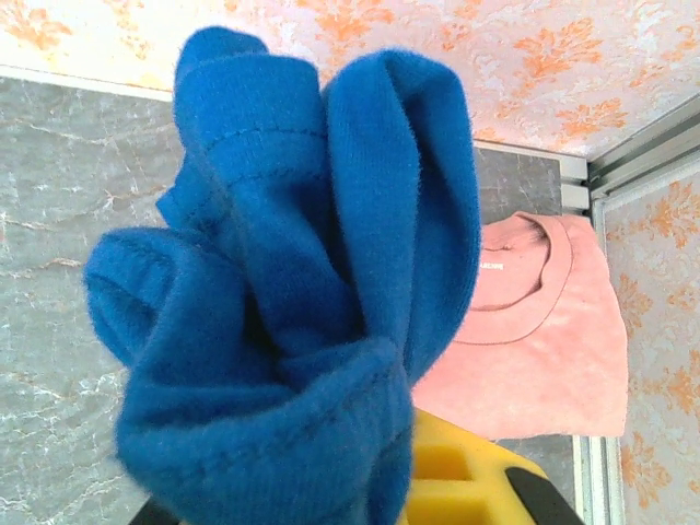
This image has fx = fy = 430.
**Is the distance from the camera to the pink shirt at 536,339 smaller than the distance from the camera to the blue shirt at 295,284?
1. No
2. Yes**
1.

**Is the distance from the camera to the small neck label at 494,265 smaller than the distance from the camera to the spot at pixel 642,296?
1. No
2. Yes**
2.

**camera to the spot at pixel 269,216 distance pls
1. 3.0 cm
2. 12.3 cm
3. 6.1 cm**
3.

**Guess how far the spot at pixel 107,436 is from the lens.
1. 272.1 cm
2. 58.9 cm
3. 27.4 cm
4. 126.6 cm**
3.

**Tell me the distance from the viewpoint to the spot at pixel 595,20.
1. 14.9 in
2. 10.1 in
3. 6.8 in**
2.

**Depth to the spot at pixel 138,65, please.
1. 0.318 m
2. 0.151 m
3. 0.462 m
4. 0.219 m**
1.

